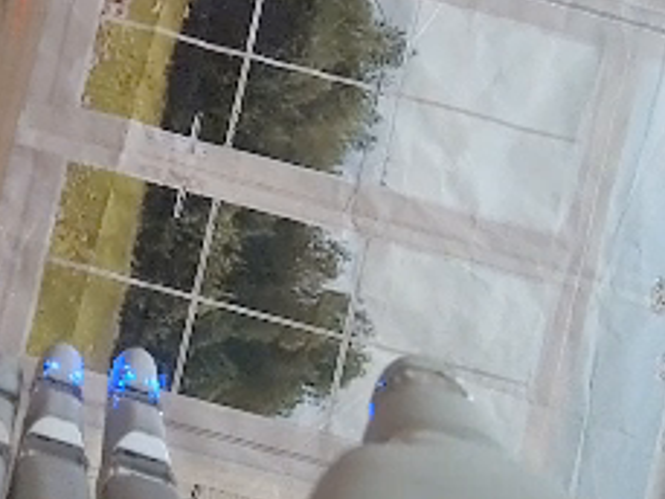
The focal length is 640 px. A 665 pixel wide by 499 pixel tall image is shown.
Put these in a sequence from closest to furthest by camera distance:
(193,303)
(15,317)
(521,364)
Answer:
(15,317)
(193,303)
(521,364)

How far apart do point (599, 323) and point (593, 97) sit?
175 mm

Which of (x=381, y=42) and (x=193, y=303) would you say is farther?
(x=381, y=42)

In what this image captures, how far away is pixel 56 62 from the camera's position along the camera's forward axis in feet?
1.686

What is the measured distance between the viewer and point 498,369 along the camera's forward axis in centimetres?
60.0

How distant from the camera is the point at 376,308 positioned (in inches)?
22.52

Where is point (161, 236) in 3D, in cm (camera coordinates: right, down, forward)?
(-13.8, -1.2, 52.1)

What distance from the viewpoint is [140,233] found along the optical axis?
515mm

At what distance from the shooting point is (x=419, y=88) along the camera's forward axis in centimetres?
61.5

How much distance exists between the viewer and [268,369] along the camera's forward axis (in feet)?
1.746

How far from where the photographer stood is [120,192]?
1.685 ft

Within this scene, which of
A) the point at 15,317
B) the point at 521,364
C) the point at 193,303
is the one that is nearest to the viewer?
the point at 15,317

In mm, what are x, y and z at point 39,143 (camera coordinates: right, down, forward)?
(-233, -84, 497)

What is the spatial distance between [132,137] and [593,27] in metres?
0.396

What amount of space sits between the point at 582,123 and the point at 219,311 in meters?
0.338

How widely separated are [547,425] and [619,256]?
14.5 centimetres

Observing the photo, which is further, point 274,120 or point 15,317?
point 274,120

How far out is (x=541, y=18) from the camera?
25.94 inches

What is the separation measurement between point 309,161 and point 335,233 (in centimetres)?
6.0

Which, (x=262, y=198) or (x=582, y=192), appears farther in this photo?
(x=582, y=192)

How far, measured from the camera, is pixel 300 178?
22.41 inches

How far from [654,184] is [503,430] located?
23.2 cm

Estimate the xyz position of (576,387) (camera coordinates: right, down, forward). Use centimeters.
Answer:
(19.1, 11.1, 62.2)
